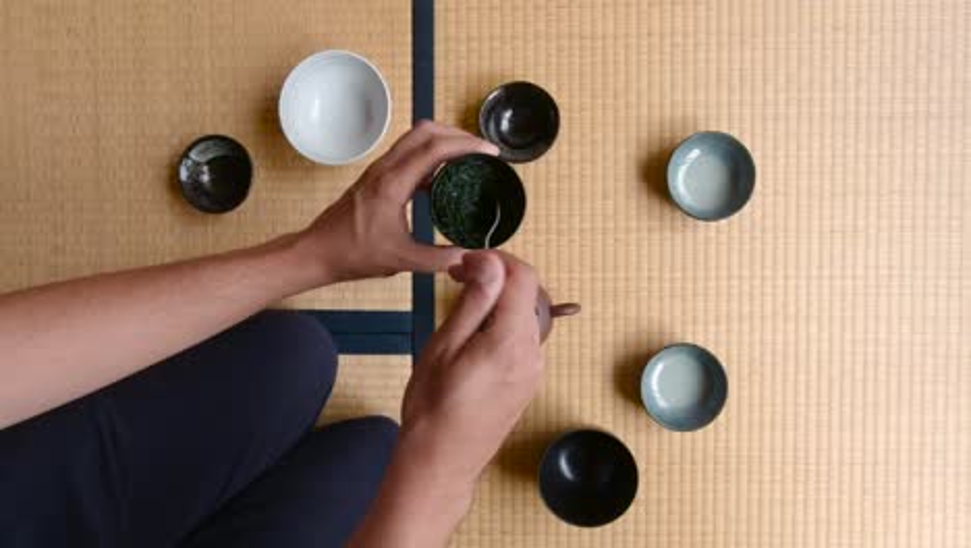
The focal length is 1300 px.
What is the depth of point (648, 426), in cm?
147.9
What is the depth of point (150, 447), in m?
1.340
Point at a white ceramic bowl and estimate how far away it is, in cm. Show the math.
Location: (335, 106)
Edges: (320, 162), (347, 52)
Span in the image = √((347 - 320)² + (162 - 52)²) = 113 px
Real span ≈ 13.0 cm
Distance = focal length · real span / span in the image = 1300 · 13.0 / 113 = 149.6 cm
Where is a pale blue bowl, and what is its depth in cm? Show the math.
Location: (710, 175)
Edges: (702, 218), (720, 133)
Span in the image = √((720 - 702)² + (218 - 133)²) = 87 px
Real span ≈ 9.8 cm
Distance = focal length · real span / span in the image = 1300 · 9.8 / 87 = 146.4 cm
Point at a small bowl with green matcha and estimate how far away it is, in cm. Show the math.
Location: (478, 202)
Edges: (445, 165), (509, 237)
Span in the image = √((509 - 445)² + (237 - 165)²) = 96 px
Real span ≈ 9.7 cm
Distance = focal length · real span / span in the image = 1300 · 9.7 / 96 = 131.4 cm
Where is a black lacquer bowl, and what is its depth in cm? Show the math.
Location: (588, 478)
Edges: (540, 463), (635, 492)
Span in the image = √((635 - 540)² + (492 - 463)²) = 99 px
Real span ≈ 11.3 cm
Distance = focal length · real span / span in the image = 1300 · 11.3 / 99 = 148.4 cm
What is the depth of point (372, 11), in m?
1.501
